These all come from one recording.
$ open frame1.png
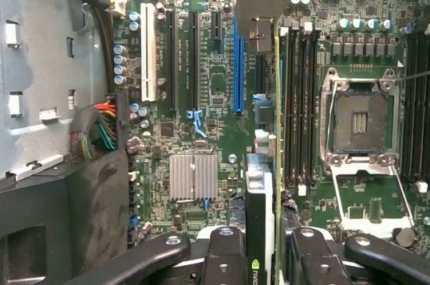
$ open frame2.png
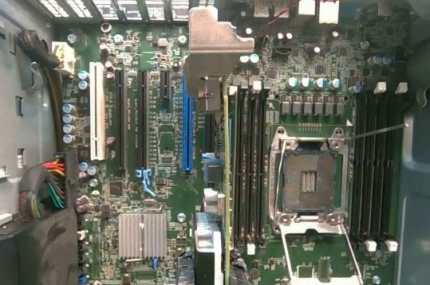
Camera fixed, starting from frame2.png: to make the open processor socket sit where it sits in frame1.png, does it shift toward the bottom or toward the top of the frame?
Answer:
toward the top
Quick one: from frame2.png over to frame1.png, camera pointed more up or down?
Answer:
down
